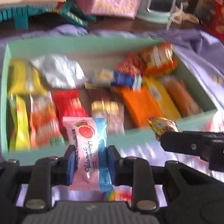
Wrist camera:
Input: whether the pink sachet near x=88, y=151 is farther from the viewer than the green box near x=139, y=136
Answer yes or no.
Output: No
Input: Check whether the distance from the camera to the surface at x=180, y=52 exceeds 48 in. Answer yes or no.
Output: No
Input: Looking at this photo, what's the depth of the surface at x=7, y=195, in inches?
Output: 2.5 in
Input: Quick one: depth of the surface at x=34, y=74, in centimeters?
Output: 32.1 cm
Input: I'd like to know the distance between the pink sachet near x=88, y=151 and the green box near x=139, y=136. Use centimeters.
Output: 14.6 cm
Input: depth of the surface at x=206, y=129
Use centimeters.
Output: 37.5 cm
